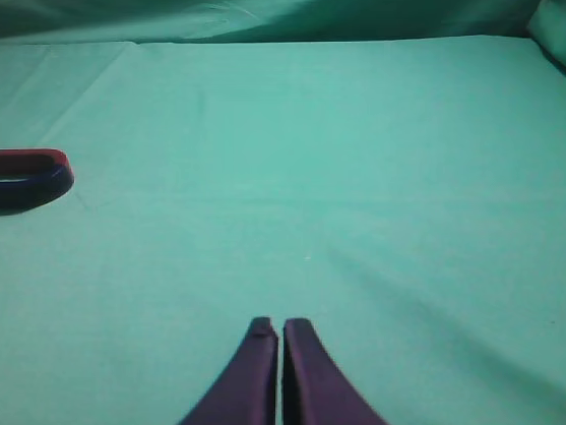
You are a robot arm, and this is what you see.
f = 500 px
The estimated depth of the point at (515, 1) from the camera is 23.4 inches.
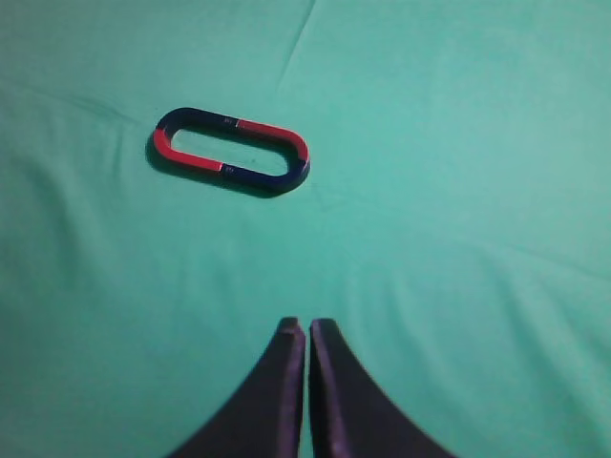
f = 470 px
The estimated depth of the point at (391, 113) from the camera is 19.7 inches.
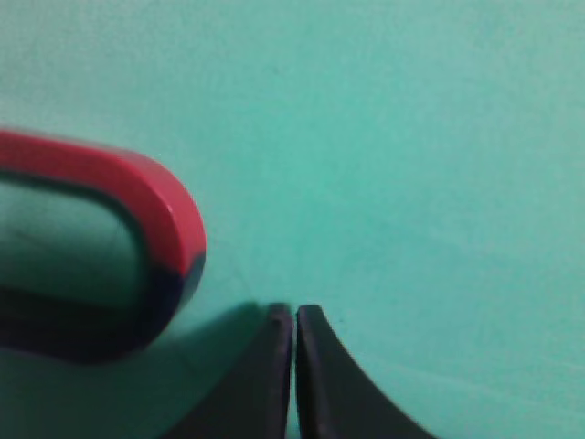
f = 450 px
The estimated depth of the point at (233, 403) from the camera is 2.8 inches.
